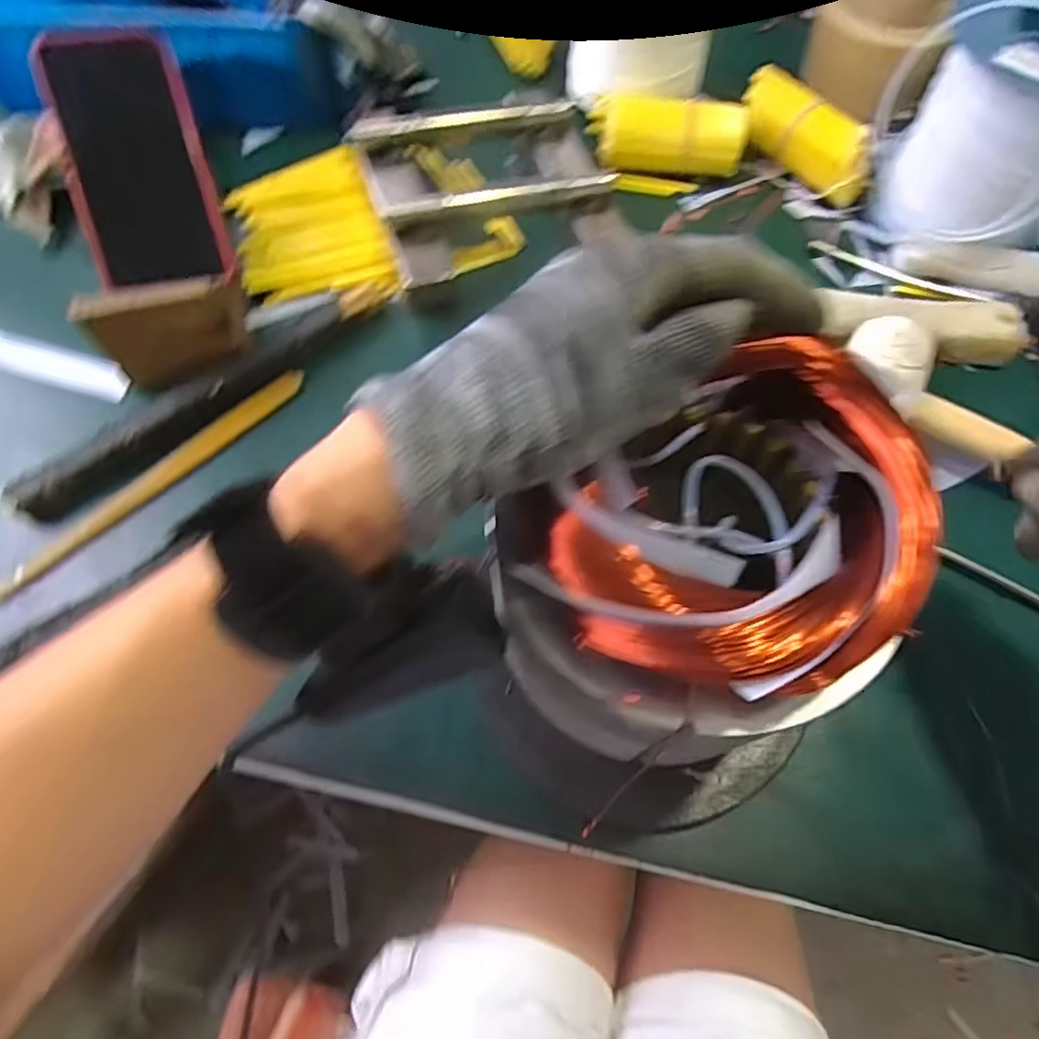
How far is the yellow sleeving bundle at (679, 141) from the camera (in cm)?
53.3
